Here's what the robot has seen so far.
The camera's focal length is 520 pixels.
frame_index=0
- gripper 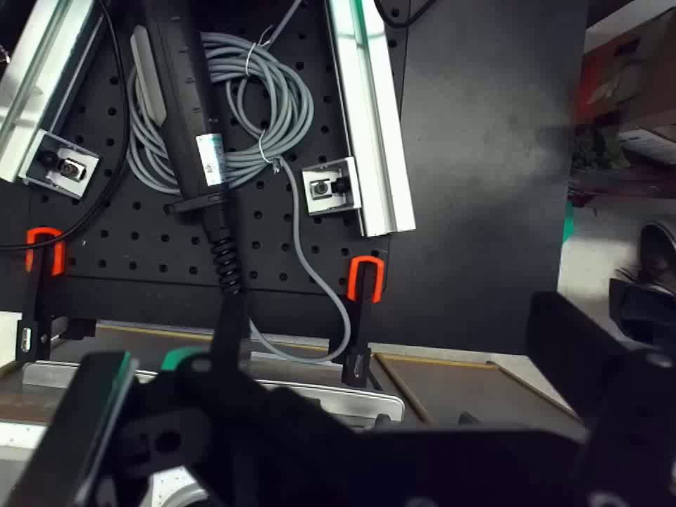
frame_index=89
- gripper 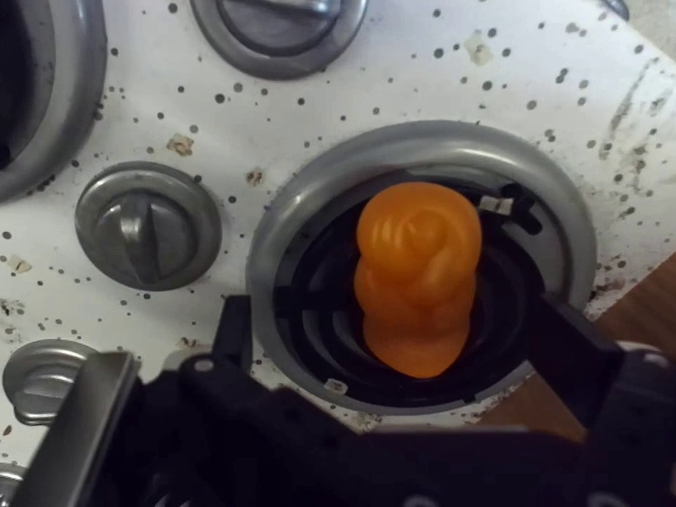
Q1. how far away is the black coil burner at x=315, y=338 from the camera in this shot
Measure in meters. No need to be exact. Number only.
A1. 0.19

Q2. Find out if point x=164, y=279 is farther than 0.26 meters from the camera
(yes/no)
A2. no

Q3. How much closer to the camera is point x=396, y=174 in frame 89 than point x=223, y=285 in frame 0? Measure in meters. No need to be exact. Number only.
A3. 0.30

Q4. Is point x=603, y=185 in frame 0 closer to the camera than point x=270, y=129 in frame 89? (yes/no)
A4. no

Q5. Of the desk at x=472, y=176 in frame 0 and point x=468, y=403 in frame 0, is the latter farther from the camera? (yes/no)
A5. yes

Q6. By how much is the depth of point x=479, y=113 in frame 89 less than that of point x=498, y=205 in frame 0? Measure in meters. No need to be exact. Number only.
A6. 0.30

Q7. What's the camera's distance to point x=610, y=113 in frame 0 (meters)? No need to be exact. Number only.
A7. 0.90

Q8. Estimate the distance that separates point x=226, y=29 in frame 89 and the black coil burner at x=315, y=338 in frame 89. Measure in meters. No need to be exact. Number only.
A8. 0.11

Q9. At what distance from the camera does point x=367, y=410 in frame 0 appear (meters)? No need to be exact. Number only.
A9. 0.74

